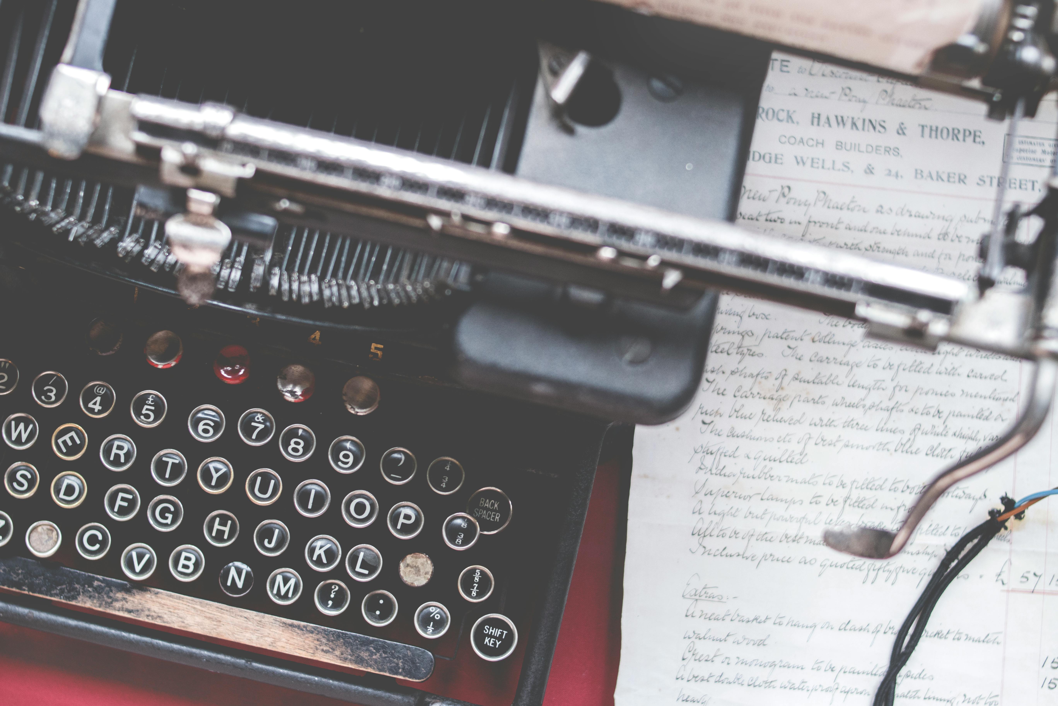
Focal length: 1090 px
Give me the range from the camera to point (645, 282).
[A] 376 mm
[B] 610 mm
Answer: [A]
I want to know how far the metal lever located at (198, 245) is from the camera.
[A] 373 mm
[B] 189 mm
Answer: [A]
Not the pixel distance, the real one: how far is point (645, 282) from the metal lever located at (198, 245)?
[A] 82 mm
[B] 154 mm
Answer: [B]
For this image, is point (185, 221) less than 260 mm away from the camera?
[A] No
[B] Yes
Answer: [A]
Give me the range from the camera to point (243, 172).
[A] 627 mm
[B] 367 mm
[C] 126 mm
[D] 215 mm
Answer: [B]
